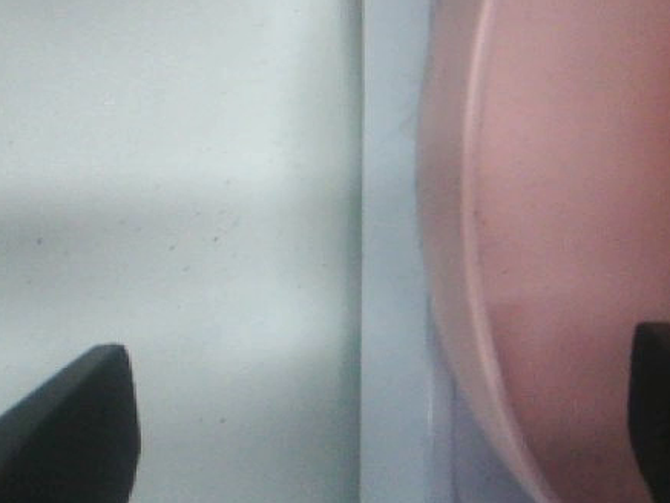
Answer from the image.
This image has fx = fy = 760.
**what depth is the spot at pixel (x=529, y=169) at
Use a full sentence.**
Measured from the camera, the spot at pixel (x=529, y=169) is 6.8 inches away.

**what depth is the spot at pixel (x=109, y=85) at
Use a full sentence.**
Measured from the camera, the spot at pixel (x=109, y=85) is 6.5 inches away.

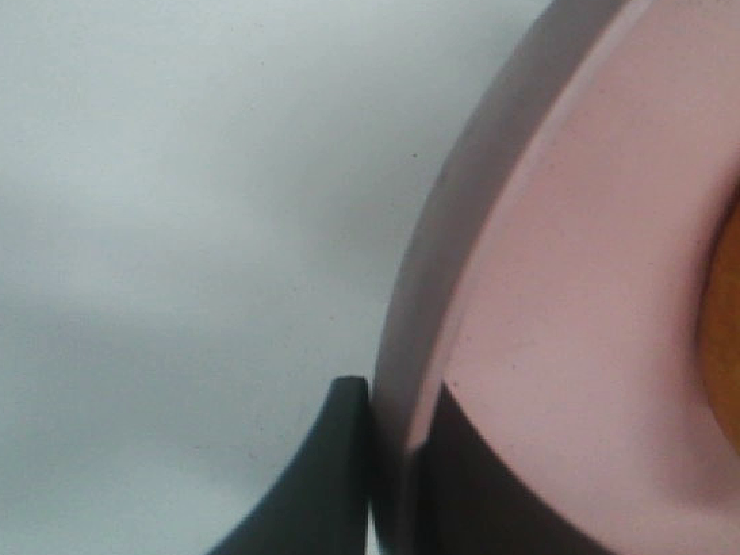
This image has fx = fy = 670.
**what depth is the spot at pixel (x=545, y=343) at
Use a full sentence.**
Measured from the camera, the spot at pixel (x=545, y=343) is 5.1 inches away.

**what depth is the spot at pixel (x=294, y=481) at
Use a full sentence.**
Measured from the camera, the spot at pixel (x=294, y=481) is 3.3 inches away.

